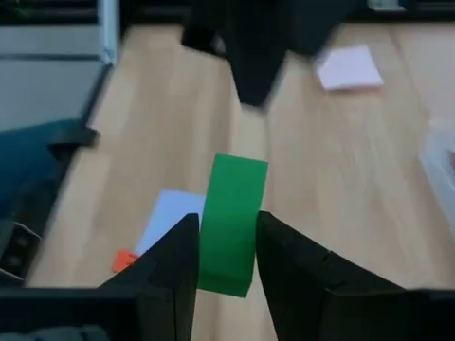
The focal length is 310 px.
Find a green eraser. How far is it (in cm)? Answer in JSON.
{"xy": [235, 189], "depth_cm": 11.9}
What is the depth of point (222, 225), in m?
0.115
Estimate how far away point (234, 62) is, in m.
0.147
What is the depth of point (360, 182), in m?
0.324
